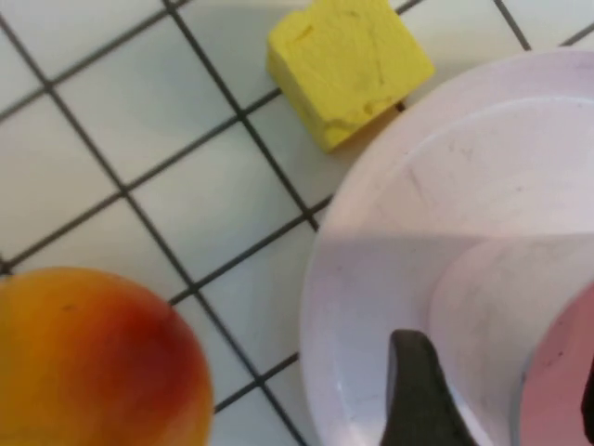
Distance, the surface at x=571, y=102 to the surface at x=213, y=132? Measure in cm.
14.5 cm.
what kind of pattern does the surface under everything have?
white squares with dark grid lines
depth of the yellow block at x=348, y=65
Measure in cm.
20.0 cm.
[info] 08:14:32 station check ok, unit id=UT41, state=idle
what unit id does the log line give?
UT41
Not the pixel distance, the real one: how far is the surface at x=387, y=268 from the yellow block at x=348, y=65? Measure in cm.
8.1 cm.
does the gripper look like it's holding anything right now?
i can't tell for sure, since only a dark ridged tip shows over the pale plate and the rest is out of view.
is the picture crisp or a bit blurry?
it's a bit blurry, with soft edges on most things.
